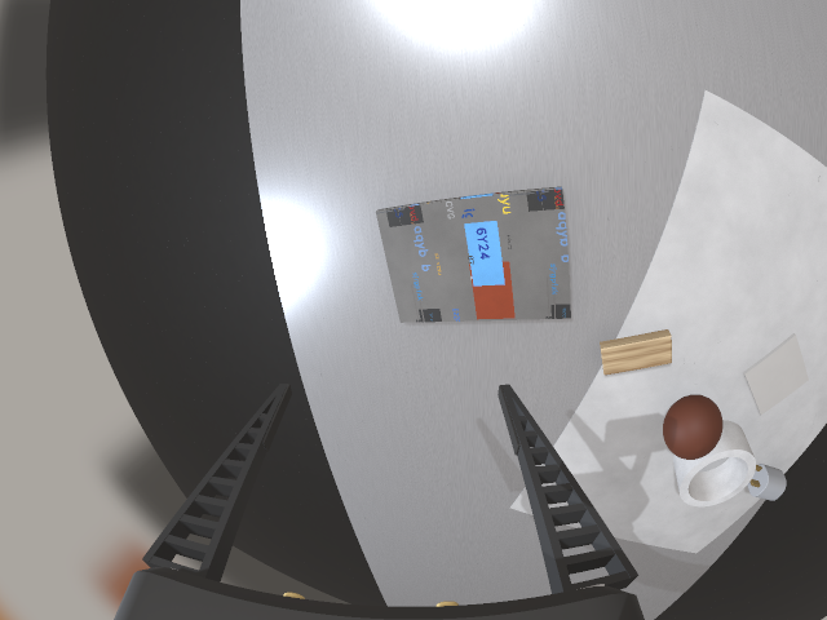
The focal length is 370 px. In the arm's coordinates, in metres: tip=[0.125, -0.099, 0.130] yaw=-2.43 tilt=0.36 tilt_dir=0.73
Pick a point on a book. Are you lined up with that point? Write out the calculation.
Book: pixel (480, 257)
Spot straight below the gripper: (476, 266)
Gap right in the image ≈ 0.003 m
Gap up in the image ≈ 0.009 m
Image right, in the arm's axes = (cos(yaw), sin(yaw)) = (cos(-2.43), sin(-2.43)) = (-0.757, -0.653)
Image up, in the arm's axes = (-sin(yaw), cos(yaw)) = (0.653, -0.757)
Move = gap right × image right + gap up × image up = 0.003 × (-0.757, -0.653) + 0.009 × (0.653, -0.757) = (0.004, -0.009) m
New position = tip + move = (0.125, -0.099) + (0.004, -0.009) = (0.129, -0.108) m
Distance to move = √(0.004² + (-0.009)²) = 0.010 m
Lined up (within 0.02 m)? 0.010 < 0.02, so yes
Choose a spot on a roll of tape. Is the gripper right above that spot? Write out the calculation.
Roll of tape: pixel (721, 475)
Spot straight below the gripper: (476, 266)
Gap right in the image ≈ 0.341 m
Gap up in the image ≈ -0.208 m
Image right, in the arm's axes = (cos(yaw), sin(yaw)) = (cos(-2.43), sin(-2.43)) = (-0.757, -0.653)
Image up, in the arm's axes = (-sin(yaw), cos(yaw)) = (0.653, -0.757)
Move = gap right × image right + gap up × image up = 0.341 × (-0.757, -0.653) + (-0.208) × (0.653, -0.757) = (-0.394, -0.065) m
New position = tip + move = (0.125, -0.099) + (-0.394, -0.065) = (-0.269, -0.164) m
Distance to move = √((-0.394)² + (-0.065)²) = 0.399 m
Lined up (within 0.02 m)? 0.399 ≥ 0.02, so no
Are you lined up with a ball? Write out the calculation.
Ball: pixel (693, 426)
Spot straight below the gripper: (476, 266)
Gap right in the image ≈ 0.232 m
Gap up in the image ≈ -0.103 m
Image right, in the arm's axes = (cos(yaw), sin(yaw)) = (cos(-2.43), sin(-2.43)) = (-0.757, -0.653)
Image up, in the arm's axes = (-sin(yaw), cos(yaw)) = (0.653, -0.757)
Move = gap right × image right + gap up × image up = 0.232 × (-0.757, -0.653) + (-0.103) × (0.653, -0.757) = (-0.243, -0.074) m
New position = tip + move = (0.125, -0.099) + (-0.243, -0.074) = (-0.118, -0.173) m
Distance to move = √((-0.243)² + (-0.074)²) = 0.254 m
Lined up (within 0.02 m)? 0.254 ≥ 0.02, so no
